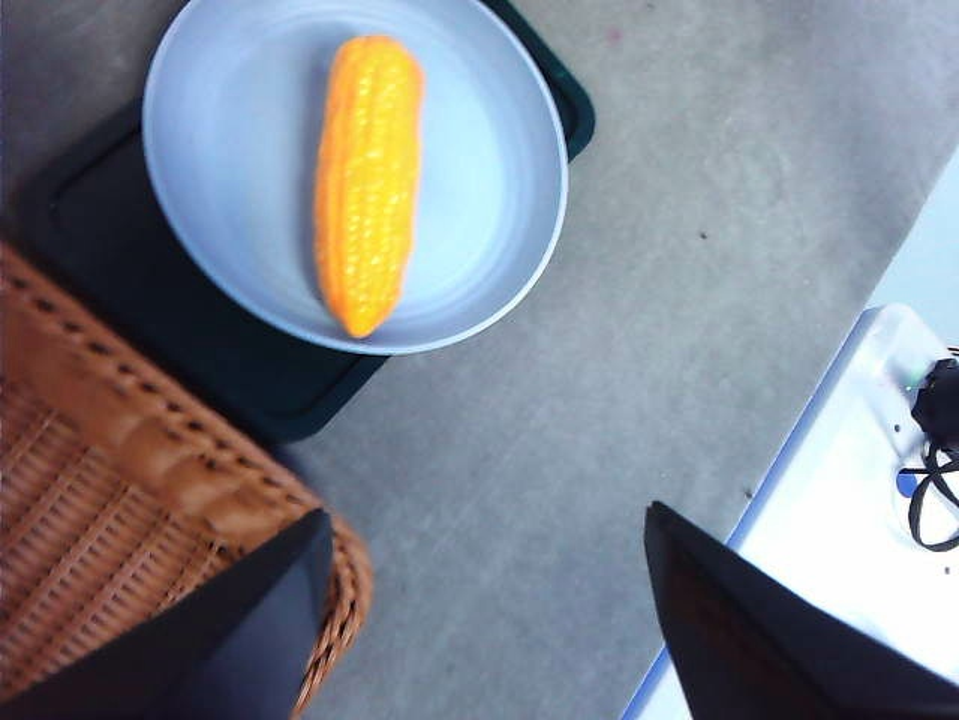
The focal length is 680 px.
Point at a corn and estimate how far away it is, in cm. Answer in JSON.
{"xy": [366, 180], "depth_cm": 30.5}
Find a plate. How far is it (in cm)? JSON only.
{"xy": [495, 180], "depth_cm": 37.4}
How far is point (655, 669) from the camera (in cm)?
38.4
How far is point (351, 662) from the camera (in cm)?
32.7
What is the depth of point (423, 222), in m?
0.36
